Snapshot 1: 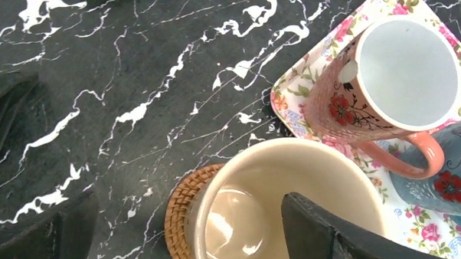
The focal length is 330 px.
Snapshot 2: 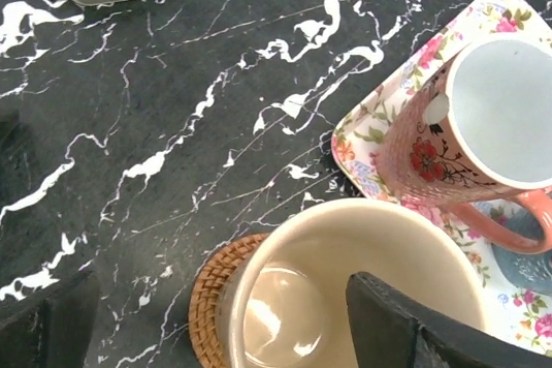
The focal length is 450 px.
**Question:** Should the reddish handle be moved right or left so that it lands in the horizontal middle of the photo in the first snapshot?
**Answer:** Left

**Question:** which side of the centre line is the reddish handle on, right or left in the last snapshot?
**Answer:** Right

